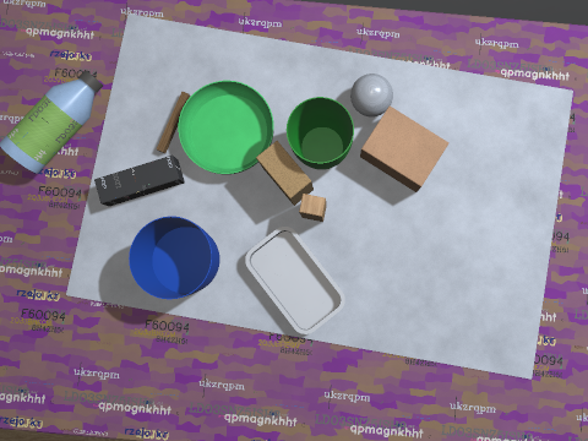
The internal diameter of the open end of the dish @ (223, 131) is 12.3cm.
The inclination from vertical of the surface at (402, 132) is 90°.
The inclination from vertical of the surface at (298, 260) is 90°.
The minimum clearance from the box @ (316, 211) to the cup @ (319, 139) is 3.6cm.
